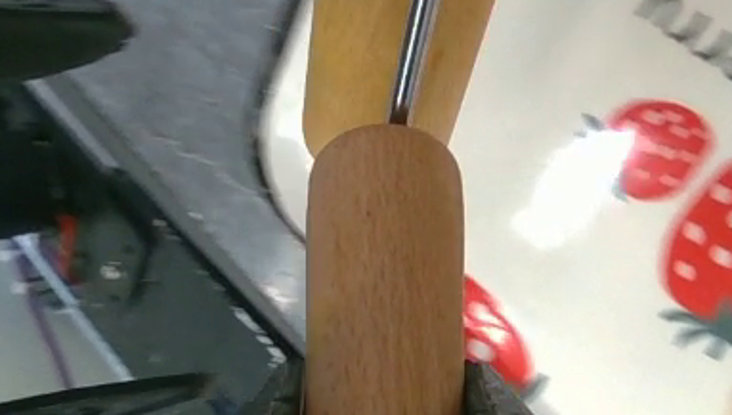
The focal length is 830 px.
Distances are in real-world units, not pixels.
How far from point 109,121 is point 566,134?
292 millimetres

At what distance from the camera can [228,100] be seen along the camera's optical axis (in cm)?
40.4

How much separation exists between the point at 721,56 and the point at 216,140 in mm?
247

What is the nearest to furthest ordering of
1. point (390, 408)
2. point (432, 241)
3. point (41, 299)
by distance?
point (390, 408) < point (432, 241) < point (41, 299)

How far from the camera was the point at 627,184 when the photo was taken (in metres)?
0.27

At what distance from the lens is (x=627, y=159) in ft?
0.89

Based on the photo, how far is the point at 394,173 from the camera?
143mm

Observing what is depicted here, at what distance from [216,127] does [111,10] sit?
0.825ft

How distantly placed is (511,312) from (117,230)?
0.26 m

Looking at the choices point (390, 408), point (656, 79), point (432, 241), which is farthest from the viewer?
point (656, 79)

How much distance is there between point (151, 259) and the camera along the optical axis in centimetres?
47.3

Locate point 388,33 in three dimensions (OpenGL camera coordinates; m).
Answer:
(0.005, 0.036, -0.174)

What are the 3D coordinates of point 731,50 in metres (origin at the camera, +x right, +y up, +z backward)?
(0.107, 0.046, -0.244)

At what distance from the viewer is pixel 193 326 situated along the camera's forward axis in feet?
1.51

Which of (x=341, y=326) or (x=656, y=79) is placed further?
(x=656, y=79)

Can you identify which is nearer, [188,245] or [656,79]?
[656,79]

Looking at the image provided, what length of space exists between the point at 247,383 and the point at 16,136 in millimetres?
207

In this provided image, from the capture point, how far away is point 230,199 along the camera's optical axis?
0.42m

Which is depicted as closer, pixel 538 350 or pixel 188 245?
pixel 538 350

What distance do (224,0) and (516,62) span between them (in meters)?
0.16

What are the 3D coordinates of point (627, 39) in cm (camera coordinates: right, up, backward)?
(8.3, 5.3, -26.4)

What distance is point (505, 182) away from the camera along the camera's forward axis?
0.30 m

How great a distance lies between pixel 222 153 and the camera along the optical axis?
0.42 meters
